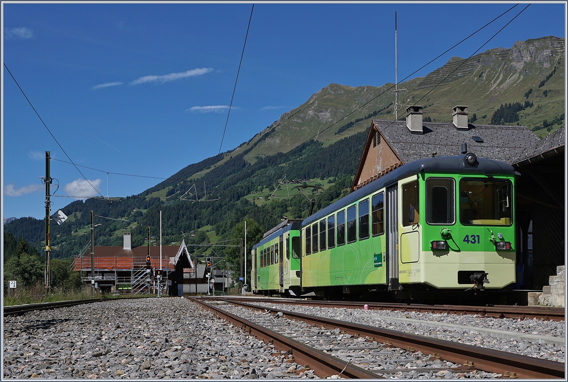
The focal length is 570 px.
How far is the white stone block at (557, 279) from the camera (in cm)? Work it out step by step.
Edge pixels: (548, 281), (564, 278)
Physical span ≈ 34.7 cm
Span in the image = √((564 - 548)² + (281 - 278)²) = 16 px
Distance = focal length × physical span / span in the image = 570 × 34.7 / 16 = 1236.2 cm
